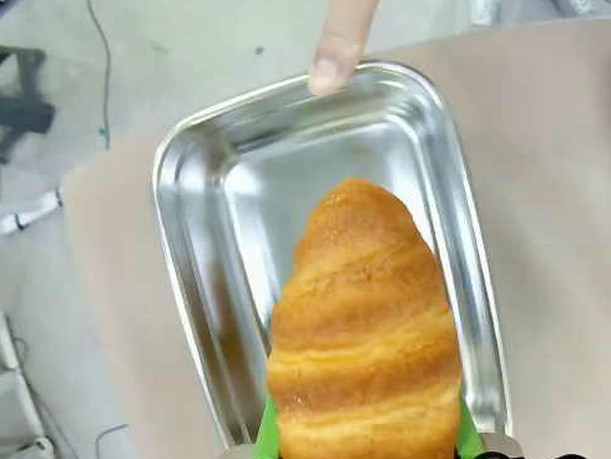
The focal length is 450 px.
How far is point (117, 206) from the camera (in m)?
0.241
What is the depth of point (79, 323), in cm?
128.5
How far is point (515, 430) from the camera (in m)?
0.229
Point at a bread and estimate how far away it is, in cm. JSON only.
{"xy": [364, 371], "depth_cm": 10.6}
